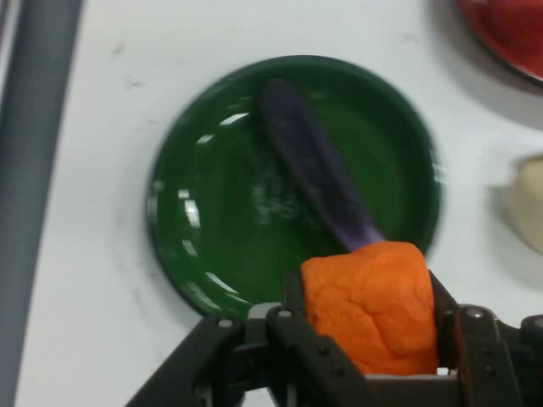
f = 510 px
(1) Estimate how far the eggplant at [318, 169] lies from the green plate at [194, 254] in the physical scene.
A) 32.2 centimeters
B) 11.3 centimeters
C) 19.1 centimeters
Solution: B)
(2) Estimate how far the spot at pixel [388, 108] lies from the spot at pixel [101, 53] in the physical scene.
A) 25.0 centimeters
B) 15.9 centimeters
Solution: A)
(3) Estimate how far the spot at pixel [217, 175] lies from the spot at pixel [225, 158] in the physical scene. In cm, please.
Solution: 1.5 centimeters
